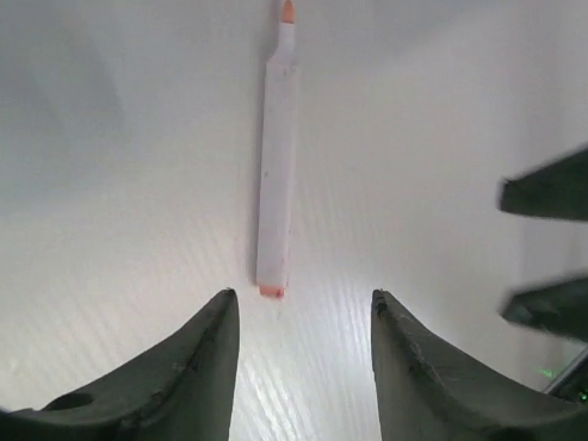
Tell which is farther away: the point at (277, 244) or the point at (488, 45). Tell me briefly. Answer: The point at (488, 45), it's more distant.
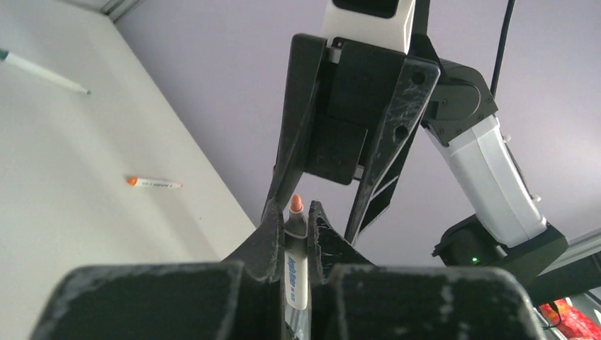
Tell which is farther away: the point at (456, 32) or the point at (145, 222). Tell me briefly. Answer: The point at (456, 32), it's more distant.
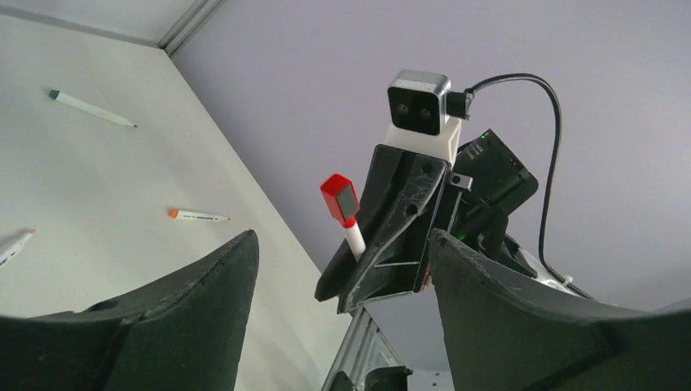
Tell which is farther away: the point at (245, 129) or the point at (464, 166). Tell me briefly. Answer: The point at (245, 129), it's more distant.
